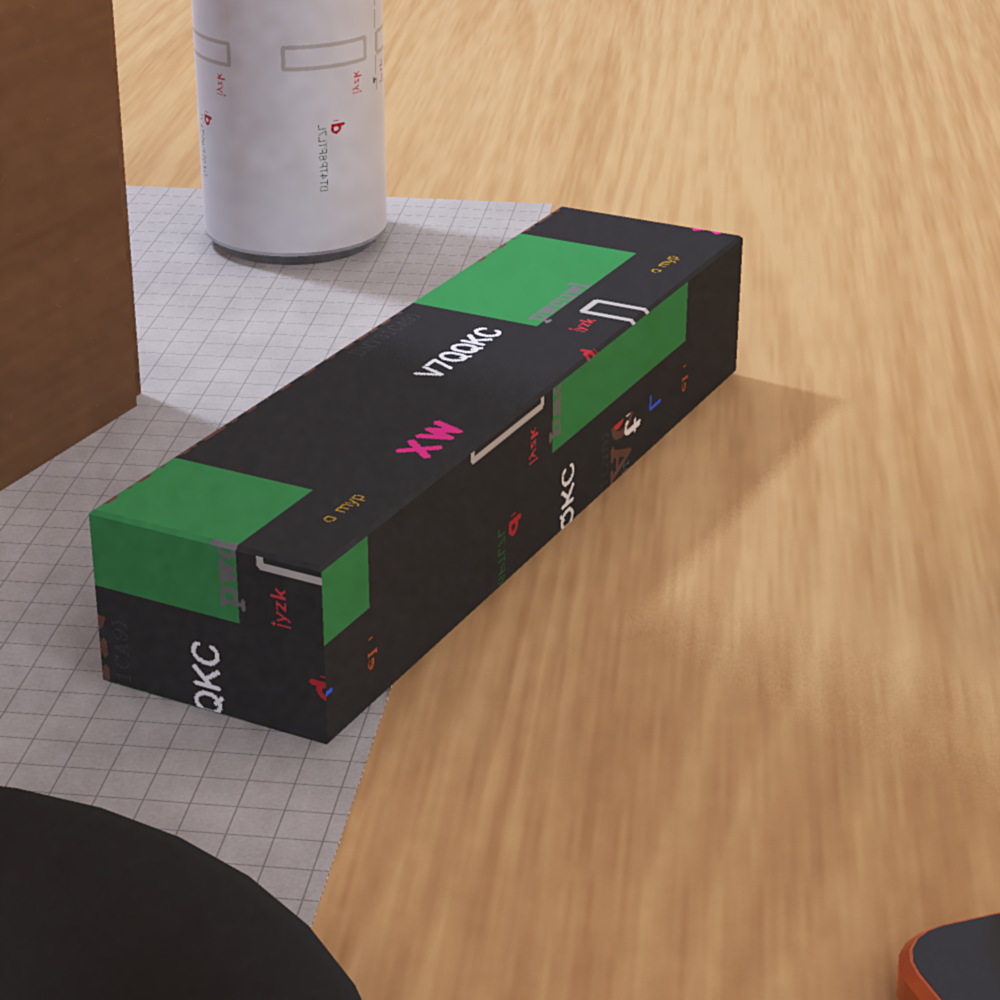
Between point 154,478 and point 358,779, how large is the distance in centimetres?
7.2

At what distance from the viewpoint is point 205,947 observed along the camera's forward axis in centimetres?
32.6

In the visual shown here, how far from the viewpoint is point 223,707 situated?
0.413 m

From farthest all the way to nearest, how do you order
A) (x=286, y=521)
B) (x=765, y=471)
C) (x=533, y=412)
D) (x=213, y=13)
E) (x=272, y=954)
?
(x=213, y=13) > (x=765, y=471) > (x=533, y=412) > (x=286, y=521) > (x=272, y=954)

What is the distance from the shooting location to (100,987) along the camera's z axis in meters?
0.327

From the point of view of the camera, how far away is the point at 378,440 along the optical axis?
0.438 metres

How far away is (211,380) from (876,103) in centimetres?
32.6

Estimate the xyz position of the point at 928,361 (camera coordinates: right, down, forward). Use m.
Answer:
(0.110, -0.035, 0.572)

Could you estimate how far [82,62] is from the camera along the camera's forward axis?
1.633ft

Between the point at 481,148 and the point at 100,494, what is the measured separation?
10.90 inches

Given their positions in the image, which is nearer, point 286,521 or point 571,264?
point 286,521

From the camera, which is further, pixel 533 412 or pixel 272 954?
pixel 533 412

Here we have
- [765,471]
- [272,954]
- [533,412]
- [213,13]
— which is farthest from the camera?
[213,13]

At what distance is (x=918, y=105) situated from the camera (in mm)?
785

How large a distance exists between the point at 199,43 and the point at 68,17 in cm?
13.0

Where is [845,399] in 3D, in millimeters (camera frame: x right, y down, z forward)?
(85, -25, 550)

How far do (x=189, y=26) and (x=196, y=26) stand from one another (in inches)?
10.82

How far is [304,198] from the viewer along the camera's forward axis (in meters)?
0.623

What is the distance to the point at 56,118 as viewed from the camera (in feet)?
1.618

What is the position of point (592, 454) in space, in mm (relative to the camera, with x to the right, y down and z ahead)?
(20, -10, 490)

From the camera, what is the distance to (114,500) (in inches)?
16.27

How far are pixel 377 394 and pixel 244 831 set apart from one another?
0.111m

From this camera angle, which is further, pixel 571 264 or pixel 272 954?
pixel 571 264
